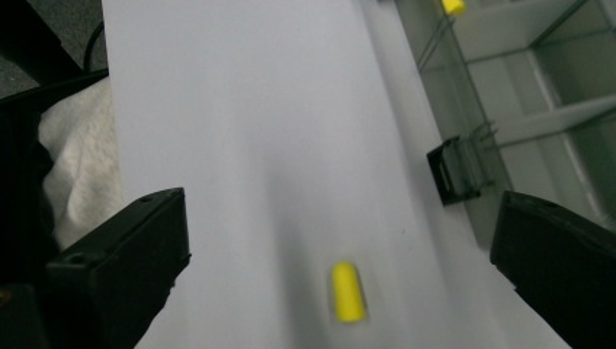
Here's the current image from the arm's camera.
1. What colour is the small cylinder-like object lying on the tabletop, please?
It is bright yellow.
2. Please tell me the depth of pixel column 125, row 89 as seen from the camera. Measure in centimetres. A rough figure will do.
17
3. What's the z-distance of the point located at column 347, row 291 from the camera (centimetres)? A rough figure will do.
14
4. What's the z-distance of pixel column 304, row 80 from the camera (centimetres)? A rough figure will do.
17
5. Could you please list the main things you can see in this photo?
I can see a pale tabletop, a small cylinder-like object lying on it, a divided see-through container with a dark latch, part of another small item near the top, some fabric at the left, and two dark gripper fingers.
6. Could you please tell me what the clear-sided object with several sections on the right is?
It appears to be a clear plastic storage box with divided compartments.
